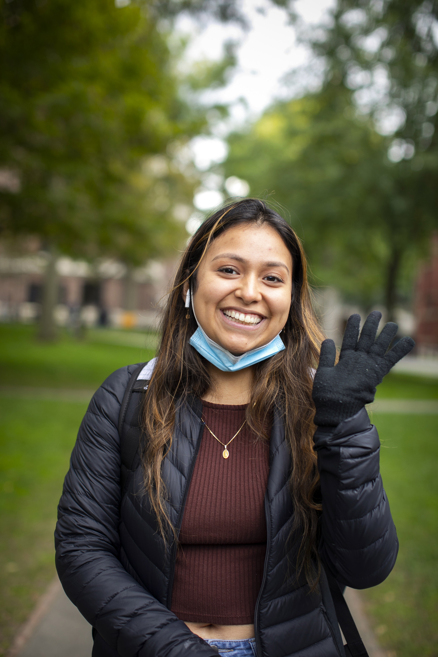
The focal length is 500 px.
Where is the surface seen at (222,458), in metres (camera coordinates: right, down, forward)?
(0.01, 0.46, 1.75)

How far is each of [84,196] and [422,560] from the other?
30.7 feet

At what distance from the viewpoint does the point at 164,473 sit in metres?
1.68

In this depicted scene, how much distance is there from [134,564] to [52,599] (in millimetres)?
2332

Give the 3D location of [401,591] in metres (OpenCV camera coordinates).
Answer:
(1.41, 2.03, 3.84)

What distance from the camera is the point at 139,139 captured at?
30.8ft

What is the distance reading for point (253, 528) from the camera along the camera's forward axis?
5.39ft

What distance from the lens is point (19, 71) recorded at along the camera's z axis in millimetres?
7332

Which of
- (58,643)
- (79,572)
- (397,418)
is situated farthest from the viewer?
(397,418)

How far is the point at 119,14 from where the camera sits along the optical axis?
7.66m

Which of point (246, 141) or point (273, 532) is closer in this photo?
point (273, 532)

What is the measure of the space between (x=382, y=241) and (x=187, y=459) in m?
18.9

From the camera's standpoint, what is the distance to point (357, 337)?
1.62m

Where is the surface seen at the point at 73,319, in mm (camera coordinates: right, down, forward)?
(-9468, -575, 32469)

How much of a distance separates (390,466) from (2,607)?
5.16 metres

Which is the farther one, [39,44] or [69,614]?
[39,44]

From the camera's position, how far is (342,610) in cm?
179

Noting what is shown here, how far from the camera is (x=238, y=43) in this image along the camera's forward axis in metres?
5.26

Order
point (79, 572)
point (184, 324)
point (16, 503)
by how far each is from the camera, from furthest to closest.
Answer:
point (16, 503), point (184, 324), point (79, 572)

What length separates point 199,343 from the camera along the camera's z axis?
1.92 metres

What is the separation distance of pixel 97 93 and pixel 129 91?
0.99 m

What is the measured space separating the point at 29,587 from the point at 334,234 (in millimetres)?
15706

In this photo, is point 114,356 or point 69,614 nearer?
point 69,614
